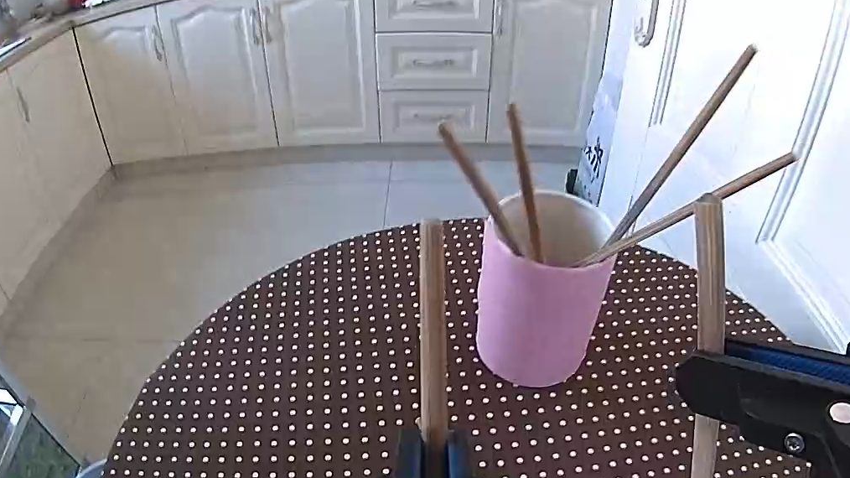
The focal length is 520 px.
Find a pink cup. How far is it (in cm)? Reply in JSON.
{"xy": [536, 312], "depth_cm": 30.3}
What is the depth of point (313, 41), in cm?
157.1
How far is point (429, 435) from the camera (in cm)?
11.8
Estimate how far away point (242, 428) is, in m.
0.318
